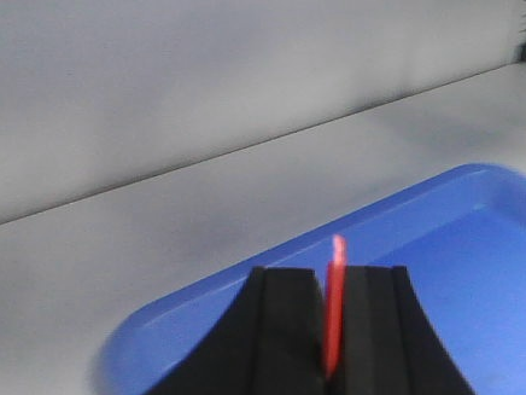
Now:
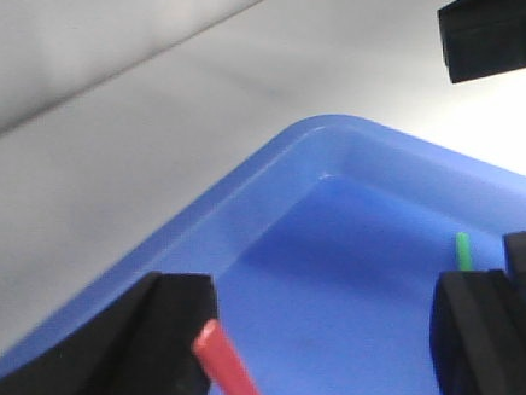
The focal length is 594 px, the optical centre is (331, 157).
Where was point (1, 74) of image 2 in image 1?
[268, 99]
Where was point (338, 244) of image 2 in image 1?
[480, 253]
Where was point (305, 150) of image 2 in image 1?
[467, 185]
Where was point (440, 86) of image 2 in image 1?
out of view
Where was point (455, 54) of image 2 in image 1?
moved
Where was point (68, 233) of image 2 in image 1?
[295, 207]
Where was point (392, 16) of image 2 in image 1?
out of view
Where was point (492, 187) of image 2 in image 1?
out of view
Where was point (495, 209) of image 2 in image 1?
out of view
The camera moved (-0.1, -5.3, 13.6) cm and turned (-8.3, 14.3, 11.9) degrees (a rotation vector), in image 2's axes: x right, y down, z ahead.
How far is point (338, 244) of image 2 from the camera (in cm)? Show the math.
Match in image 1: (480, 253)
Lens distortion: small
Corrected for the turn = (480, 253) rotated by (8.3, -14.3, -11.9) degrees = (336, 148)
Parallax in y = 148 - 244 = -96 px
Pixels from centre = 148 - 157 = -9 px
Depth = (focal length * move down - pixels from centre * move ahead) / parallax = (594 * (-5.3) - (-9) * 13.6) / (-96) = (-3148.2 - (-122.4)) / (-96) = -3025.8 / (-96) = 31.5 cm
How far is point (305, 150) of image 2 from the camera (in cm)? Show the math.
Match in image 1: (467, 185)
Lens distortion: small
Corrected for the turn = (467, 185) rotated by (8.3, -14.3, -11.9) degrees = (311, 86)
Parallax in y = 86 - 150 = -64 px
Pixels from centre = 86 - 157 = -71 px
Depth = (focal length * move down - pixels from centre * move ahead) / parallax = (594 * (-5.3) - (-71) * 13.6) / (-64) = (-3148.2 - (-965.6)) / (-64) = -2182.6 / (-64) = 34.1 cm
